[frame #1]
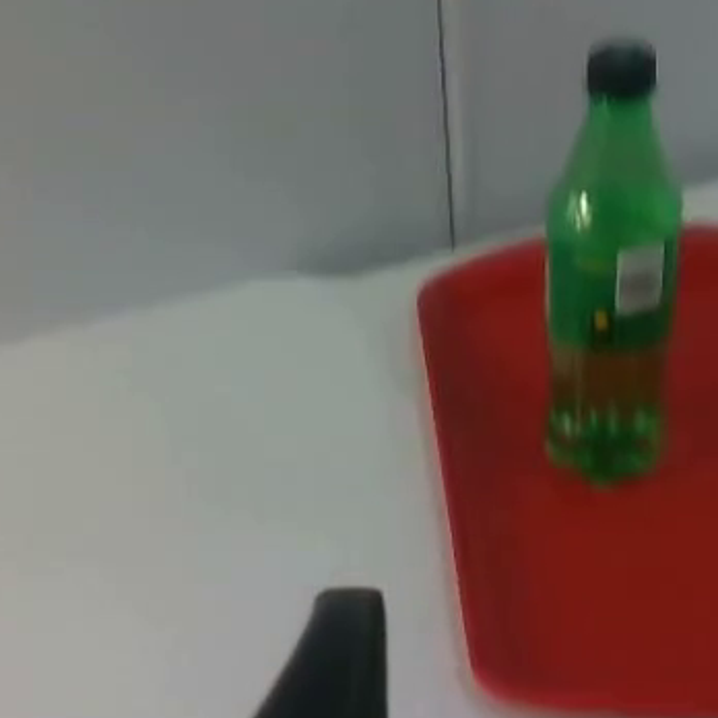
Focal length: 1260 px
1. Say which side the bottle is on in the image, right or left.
right
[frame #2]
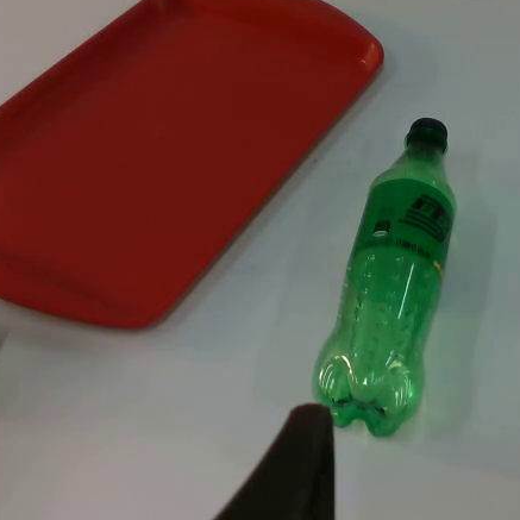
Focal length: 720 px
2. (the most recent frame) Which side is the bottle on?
right
